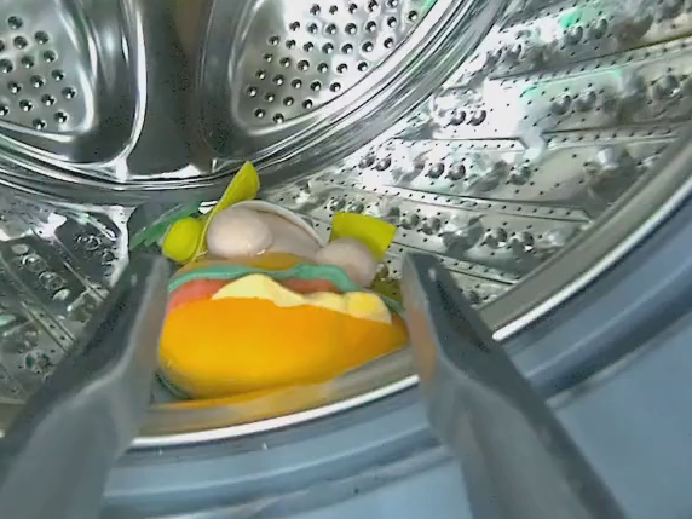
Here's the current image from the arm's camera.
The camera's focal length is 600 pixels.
<question>camera to the spot at (x=656, y=240) longer than camera to the spot at (x=678, y=445)?</question>
<answer>Yes</answer>
<question>I'd like to know the distance between the spot at (x=678, y=445) and the spot at (x=656, y=240). Use a full sentence.</question>
<answer>Measured in 3D, the distance from the spot at (x=678, y=445) to the spot at (x=656, y=240) is 7.1 cm.</answer>
<question>What's the range from the camera to the spot at (x=656, y=386)? Use a full sentence.</question>
<answer>Seen from the camera, the spot at (x=656, y=386) lies at a depth of 19.9 cm.</answer>
<question>How far does the spot at (x=601, y=303) lie from the point of view of this shot? Use a full sentence.</question>
<answer>From the viewpoint of this photo, the spot at (x=601, y=303) is 22.3 cm away.</answer>
<question>What depth does the camera see the spot at (x=682, y=266) at? Use a full sentence.</question>
<answer>The estimated depth of the spot at (x=682, y=266) from the camera is 20.9 cm.</answer>
<question>So how far is the spot at (x=601, y=303) from the spot at (x=656, y=386)? Use a full sentence.</question>
<answer>From the spot at (x=601, y=303) to the spot at (x=656, y=386) it is 3.6 cm.</answer>
